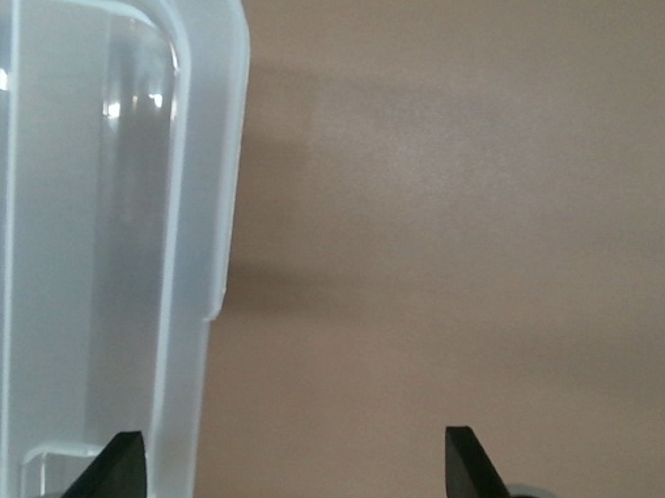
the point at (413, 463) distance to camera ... 35.7 centimeters
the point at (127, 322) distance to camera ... 32.2 centimeters
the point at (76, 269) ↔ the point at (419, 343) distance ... 22.5 centimeters
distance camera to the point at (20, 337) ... 31.9 centimeters
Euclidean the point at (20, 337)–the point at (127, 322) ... 6.9 centimeters
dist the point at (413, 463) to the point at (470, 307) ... 12.0 centimeters
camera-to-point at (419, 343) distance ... 34.1 centimeters
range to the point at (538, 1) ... 30.3 centimeters
